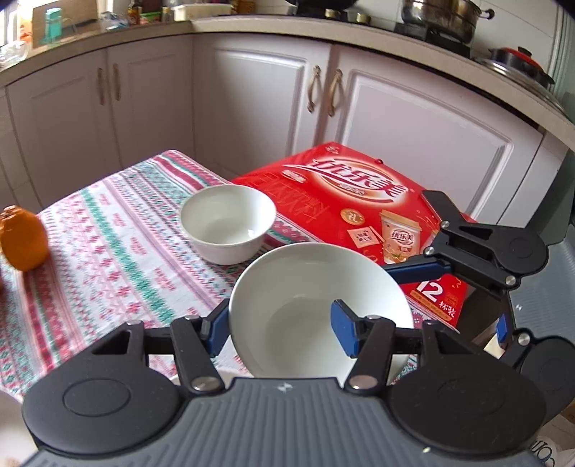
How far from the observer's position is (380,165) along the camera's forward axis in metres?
0.574

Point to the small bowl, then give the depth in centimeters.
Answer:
[228, 223], 34.1 centimeters

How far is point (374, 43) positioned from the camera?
466 mm

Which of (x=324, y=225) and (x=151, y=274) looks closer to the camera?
(x=151, y=274)

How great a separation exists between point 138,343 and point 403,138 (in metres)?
0.708

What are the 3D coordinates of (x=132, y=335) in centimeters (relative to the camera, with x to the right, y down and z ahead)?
(-5.4, 3.4, 8.0)

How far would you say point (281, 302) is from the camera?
0.176 meters

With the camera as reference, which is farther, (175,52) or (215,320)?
(175,52)

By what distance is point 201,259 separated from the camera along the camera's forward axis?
308 millimetres

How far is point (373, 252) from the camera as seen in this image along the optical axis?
372mm

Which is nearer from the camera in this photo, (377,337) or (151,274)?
(377,337)

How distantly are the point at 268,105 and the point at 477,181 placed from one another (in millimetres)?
669

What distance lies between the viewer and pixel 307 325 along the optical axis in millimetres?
172

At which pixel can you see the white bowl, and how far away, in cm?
[316, 280], 18.3 cm

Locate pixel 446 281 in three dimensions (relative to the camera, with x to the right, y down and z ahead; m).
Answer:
(0.244, 0.061, 0.349)

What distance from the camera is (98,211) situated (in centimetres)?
34.5

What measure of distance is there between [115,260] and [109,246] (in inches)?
1.10

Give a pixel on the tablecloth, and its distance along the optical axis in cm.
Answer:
(107, 259), 28.6 cm

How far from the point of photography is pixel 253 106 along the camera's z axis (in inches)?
33.00

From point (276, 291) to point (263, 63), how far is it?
809mm
